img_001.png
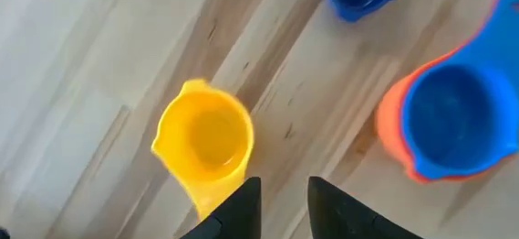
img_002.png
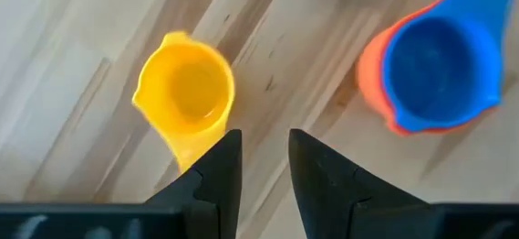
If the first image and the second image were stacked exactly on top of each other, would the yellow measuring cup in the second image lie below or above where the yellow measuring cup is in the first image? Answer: above
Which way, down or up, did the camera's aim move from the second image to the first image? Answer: up
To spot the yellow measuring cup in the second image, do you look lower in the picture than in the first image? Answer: no
